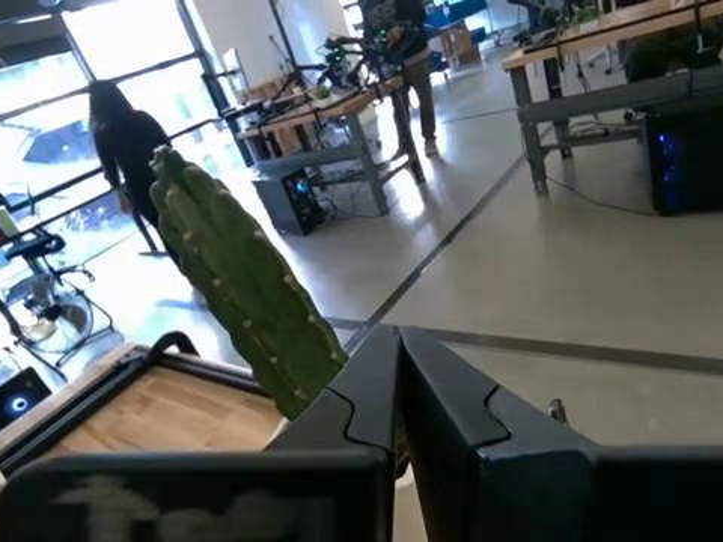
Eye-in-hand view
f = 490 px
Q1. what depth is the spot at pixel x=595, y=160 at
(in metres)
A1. Roughly 3.174 m.

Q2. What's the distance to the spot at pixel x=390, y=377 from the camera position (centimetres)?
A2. Looks like 8.0 cm.

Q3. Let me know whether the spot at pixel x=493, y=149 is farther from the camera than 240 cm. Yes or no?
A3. Yes.

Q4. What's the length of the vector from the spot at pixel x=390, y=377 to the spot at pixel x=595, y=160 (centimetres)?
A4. Straight line: 351.7 cm.

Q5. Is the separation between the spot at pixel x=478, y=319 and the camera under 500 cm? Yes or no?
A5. Yes.

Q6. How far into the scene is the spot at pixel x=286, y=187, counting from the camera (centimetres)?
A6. About 380.4 cm from the camera.

